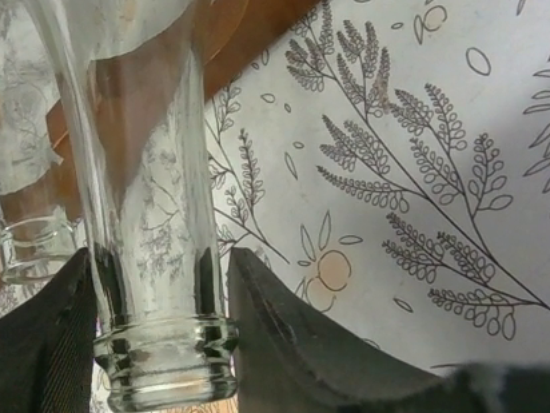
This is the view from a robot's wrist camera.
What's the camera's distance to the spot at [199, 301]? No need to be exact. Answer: That's 5 inches.
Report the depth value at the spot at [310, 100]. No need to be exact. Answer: Close to 7 inches.
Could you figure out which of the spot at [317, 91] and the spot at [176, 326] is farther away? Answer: The more distant is the spot at [317, 91].
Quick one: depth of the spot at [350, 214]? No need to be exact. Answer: About 6 inches from the camera.
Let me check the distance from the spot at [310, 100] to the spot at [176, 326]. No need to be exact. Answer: Close to 3 inches.
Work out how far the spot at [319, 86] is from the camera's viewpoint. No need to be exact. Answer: It's 7 inches away.
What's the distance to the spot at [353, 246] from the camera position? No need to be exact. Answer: Approximately 6 inches.
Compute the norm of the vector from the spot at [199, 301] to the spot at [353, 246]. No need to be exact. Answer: About 2 inches, straight-line.
